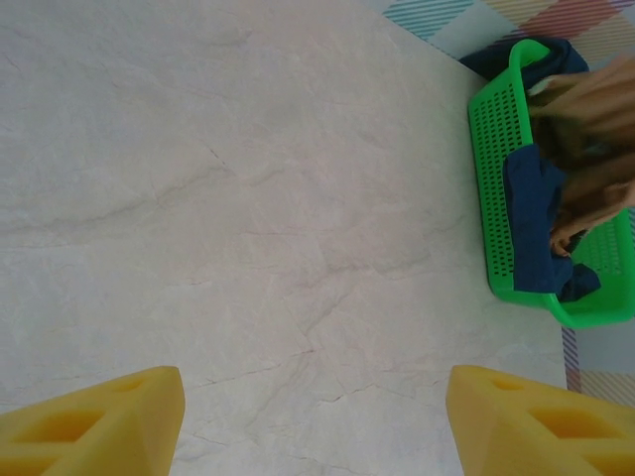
the depth at the tan-orange t-shirt at <590, 109> (millimeters)? Reply in plain English.
Roughly 480 mm from the viewpoint.

the depth at the navy blue t-shirt at <532, 219> (millimeters)? Reply in plain English.
Roughly 442 mm from the viewpoint.

the depth at point <293, 169> (millimeters)? Reply in plain English.
Roughly 386 mm from the viewpoint.

the depth at point <250, 77> (millimeters)? Reply in plain English.
Roughly 376 mm from the viewpoint.

the depth at point <352, 155> (millimeters)? Reply in plain English.
Roughly 434 mm from the viewpoint.

the depth at point <225, 221> (millimeters)? Reply in plain English.
Roughly 338 mm from the viewpoint.

Determine the distance from the tan-orange t-shirt at <590, 109> to the navy blue t-shirt at <532, 219>. Answer in millimeters. Reply in plain English.
They're about 173 mm apart.

Compute the depth of point <404, 145> in camera coordinates. Answer in millimeters. Reply in plain English.
485 mm from the camera.

